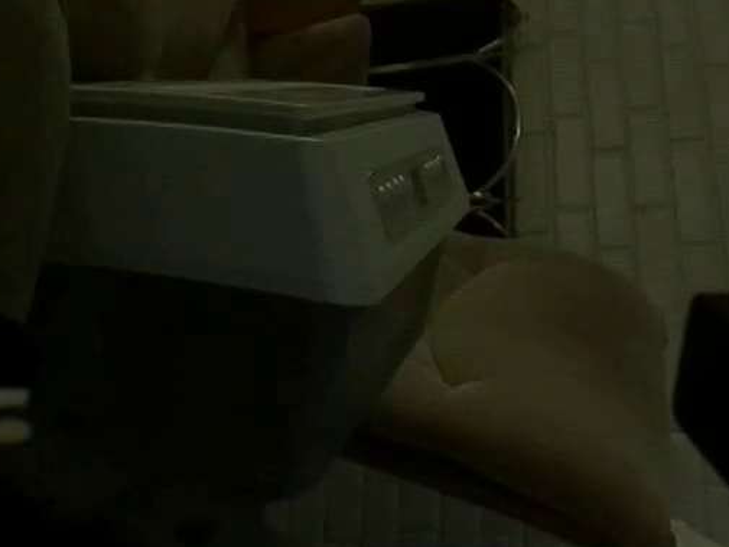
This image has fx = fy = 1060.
### How far is the spot at column 171, row 61 from where the picture was taken?
(1) 1.24 meters
(2) 2.06 meters
(3) 3.40 meters
1

### Tell me the distance between the spot at column 660, row 485 and the spot at column 625, row 64.
(1) 1.16 meters
(2) 0.77 meters
(3) 2.58 meters
(4) 1.73 meters
1

### Assess if the spot at column 660, row 485 is at a larger distance from the camera than the spot at column 625, row 64.
(1) Yes
(2) No
2

### How far away does the spot at column 514, row 253 sit from the point where this was shot?
(1) 1.72 meters
(2) 2.62 meters
(3) 1.13 meters
(4) 3.98 meters
1

### What's the distance from my viewpoint to the spot at column 679, row 36?
(1) 2.21 meters
(2) 3.81 meters
(3) 1.28 meters
(4) 6.56 meters
1

